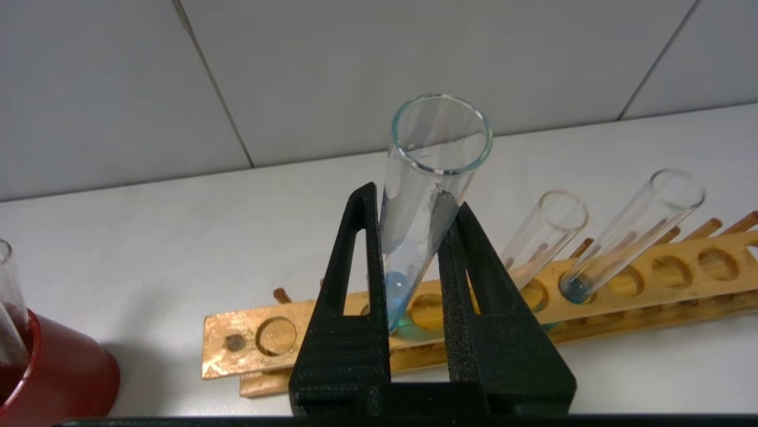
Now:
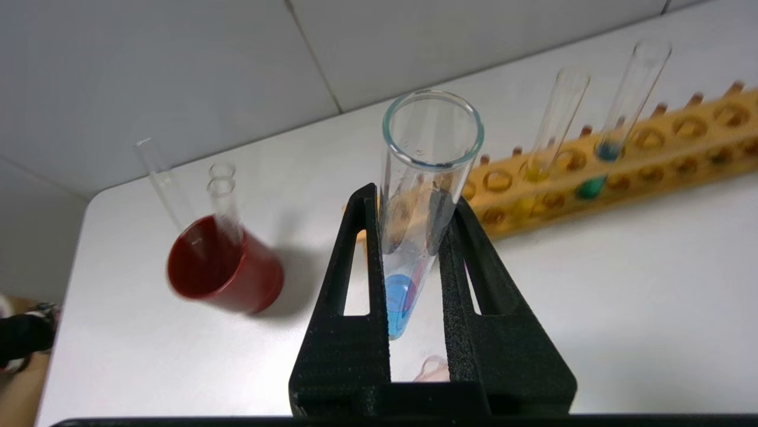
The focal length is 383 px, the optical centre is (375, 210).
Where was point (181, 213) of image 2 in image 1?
out of view
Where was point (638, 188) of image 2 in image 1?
[598, 324]
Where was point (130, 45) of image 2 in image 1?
out of view
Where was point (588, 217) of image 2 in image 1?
hidden
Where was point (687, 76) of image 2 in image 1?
[645, 190]
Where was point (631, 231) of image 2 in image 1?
[588, 378]
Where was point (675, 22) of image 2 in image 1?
[632, 130]
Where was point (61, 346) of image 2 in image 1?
out of view
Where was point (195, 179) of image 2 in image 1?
[32, 223]
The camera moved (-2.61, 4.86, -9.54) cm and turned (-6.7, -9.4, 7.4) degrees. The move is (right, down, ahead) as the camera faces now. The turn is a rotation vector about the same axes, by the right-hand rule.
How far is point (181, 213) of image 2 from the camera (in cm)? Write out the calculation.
In image 1: out of view, so can't triangulate
Depth by eye: about 50.2 cm
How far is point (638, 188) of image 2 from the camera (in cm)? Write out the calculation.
In image 1: (598, 324)
Lens distortion: small
With the camera's turn undone = (598, 324) rotated by (6.7, 9.4, -7.4) degrees = (696, 251)
Parallax in y = 251 - 188 = 63 px
Pixels from centre = 251 - 210 = 41 px
Depth = (focal length * move down - pixels from centre * move ahead) / parallax = (383 * 4.86 - 41 * (-9.54)) / 63 = (1861.38 - (-391.14)) / 63 = 2252.52 / 63 = 35.8 cm
